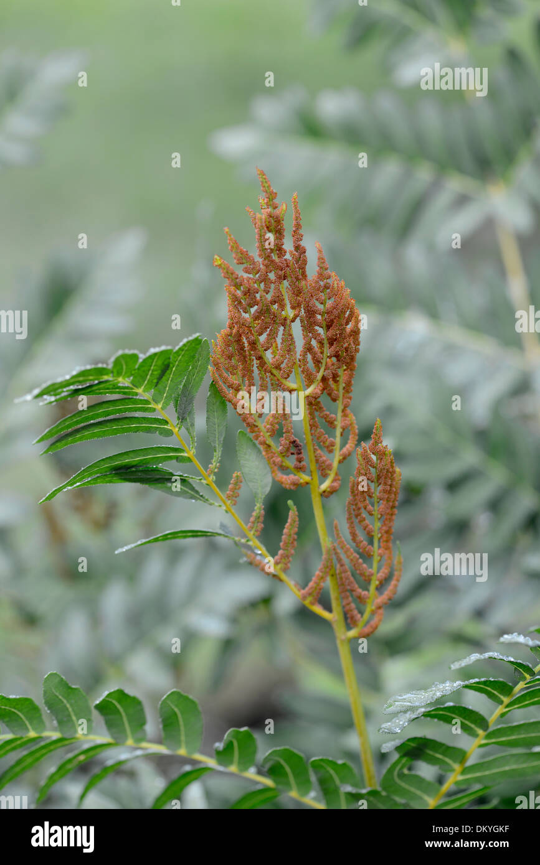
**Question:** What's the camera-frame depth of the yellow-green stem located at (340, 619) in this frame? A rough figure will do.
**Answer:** 50cm.

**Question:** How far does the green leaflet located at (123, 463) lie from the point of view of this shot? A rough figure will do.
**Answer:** 47cm.

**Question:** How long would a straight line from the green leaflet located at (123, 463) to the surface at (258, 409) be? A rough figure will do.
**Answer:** 6cm.

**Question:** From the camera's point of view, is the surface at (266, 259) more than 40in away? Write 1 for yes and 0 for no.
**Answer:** 0

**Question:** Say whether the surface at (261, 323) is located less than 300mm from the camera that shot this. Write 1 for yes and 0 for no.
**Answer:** 0

